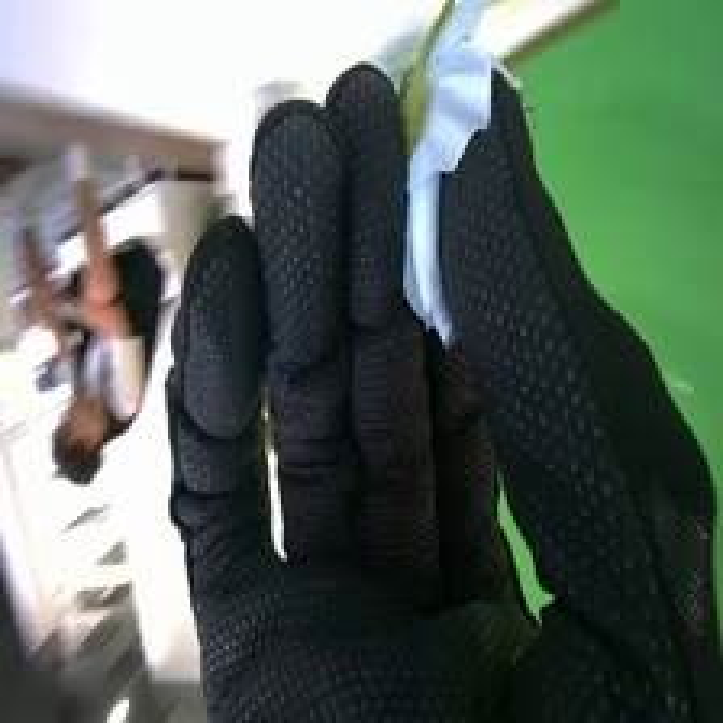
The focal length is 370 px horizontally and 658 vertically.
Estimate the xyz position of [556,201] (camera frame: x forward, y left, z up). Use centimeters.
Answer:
(108.3, -57.4, 26.5)

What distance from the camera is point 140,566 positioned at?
3.281 meters

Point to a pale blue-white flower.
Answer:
[447, 162]

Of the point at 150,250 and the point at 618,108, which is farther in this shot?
the point at 150,250

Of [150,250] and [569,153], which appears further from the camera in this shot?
[150,250]

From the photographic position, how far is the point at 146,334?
1995mm

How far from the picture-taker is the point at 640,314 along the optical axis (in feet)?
3.418

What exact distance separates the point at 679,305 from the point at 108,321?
7.242ft

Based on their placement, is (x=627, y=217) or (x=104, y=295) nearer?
(x=627, y=217)

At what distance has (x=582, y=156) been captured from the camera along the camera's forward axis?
1039 mm

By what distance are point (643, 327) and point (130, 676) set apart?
441.2 centimetres

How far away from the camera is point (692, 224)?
0.968 metres

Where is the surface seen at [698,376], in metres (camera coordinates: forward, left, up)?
(1.010, -0.934, -0.027)

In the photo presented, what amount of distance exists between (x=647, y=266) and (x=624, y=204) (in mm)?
117

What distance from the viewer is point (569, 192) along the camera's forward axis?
3.499 feet

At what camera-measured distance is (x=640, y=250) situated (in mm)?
1020

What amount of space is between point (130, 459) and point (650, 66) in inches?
144.23

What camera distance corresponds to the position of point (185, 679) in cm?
330.5
